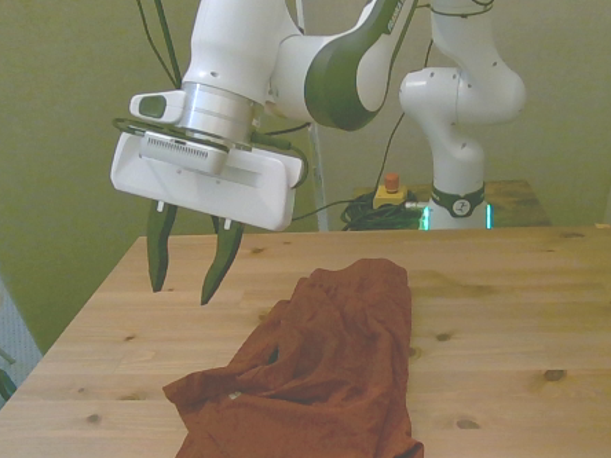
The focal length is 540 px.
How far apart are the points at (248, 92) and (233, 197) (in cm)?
10.8
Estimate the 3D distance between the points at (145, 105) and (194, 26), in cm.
9.5
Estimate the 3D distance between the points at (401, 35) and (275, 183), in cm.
24.0
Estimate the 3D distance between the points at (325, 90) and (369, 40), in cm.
7.6
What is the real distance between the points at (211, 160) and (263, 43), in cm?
13.1
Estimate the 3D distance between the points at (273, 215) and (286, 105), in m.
0.14
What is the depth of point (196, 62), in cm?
54.1
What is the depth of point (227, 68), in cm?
53.7
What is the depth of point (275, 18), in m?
0.56
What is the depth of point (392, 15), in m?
0.60
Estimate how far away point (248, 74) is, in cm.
54.9
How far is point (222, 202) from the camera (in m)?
0.57
